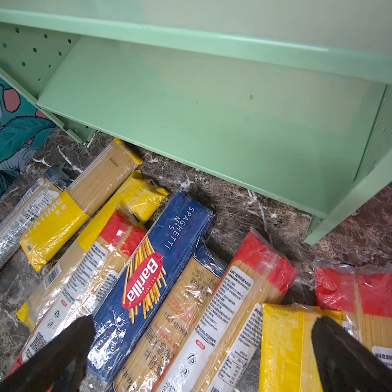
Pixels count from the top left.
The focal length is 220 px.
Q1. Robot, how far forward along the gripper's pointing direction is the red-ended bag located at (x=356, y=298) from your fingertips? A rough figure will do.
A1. 12 cm more.

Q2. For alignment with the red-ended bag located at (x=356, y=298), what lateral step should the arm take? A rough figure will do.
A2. 18 cm right or so.

